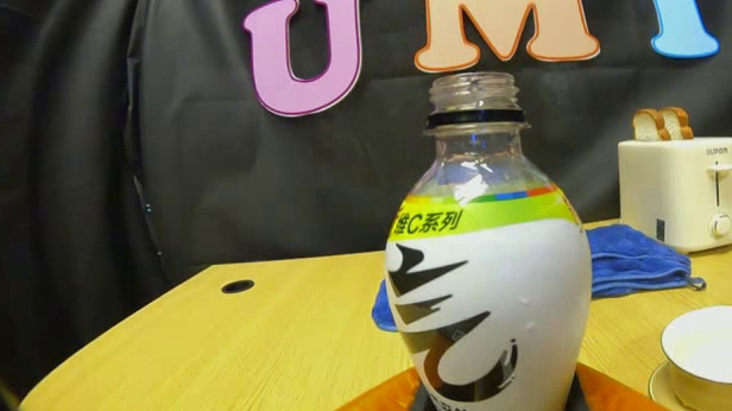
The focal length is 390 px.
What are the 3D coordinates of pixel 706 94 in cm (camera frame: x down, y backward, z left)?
(-26.8, -49.8, -65.1)

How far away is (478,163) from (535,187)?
0.052ft

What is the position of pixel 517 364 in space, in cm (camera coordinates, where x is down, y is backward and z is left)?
(4.6, -8.2, -3.5)

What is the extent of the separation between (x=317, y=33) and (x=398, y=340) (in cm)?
61.8

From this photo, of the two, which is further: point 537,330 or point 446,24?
point 446,24

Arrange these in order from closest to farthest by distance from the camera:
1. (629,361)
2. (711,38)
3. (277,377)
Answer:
(629,361)
(277,377)
(711,38)

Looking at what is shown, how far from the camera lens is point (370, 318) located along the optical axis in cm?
38.5

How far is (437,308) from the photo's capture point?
86 millimetres

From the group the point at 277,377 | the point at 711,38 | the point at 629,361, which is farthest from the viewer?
the point at 711,38

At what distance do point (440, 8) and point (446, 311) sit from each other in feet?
2.211

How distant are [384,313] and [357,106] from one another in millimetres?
435

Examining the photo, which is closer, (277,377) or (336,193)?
(277,377)

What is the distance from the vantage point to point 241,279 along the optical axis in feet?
1.965

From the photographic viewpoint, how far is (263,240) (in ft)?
2.434

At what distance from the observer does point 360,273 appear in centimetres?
54.7

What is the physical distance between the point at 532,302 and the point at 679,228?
0.404m

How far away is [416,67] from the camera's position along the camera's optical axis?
0.634 metres

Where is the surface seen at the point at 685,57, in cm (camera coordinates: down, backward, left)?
(-35.6, -50.4, -60.3)

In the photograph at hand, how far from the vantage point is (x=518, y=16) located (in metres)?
0.569

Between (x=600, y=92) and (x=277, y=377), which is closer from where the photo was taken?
(x=277, y=377)

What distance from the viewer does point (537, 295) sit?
7.8 centimetres

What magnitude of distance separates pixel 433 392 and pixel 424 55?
635 millimetres

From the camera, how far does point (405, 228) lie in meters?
0.094
